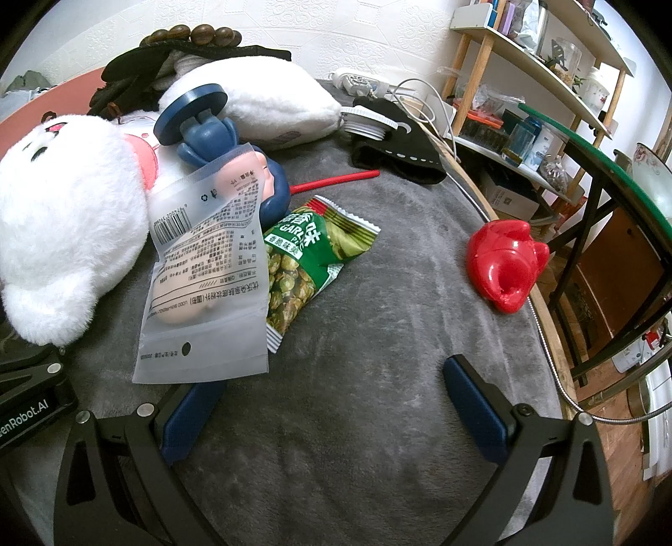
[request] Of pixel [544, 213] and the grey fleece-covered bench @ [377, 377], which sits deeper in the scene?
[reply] pixel [544, 213]
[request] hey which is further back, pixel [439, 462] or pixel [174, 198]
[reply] pixel [174, 198]
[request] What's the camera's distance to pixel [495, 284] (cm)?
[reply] 15.6 cm
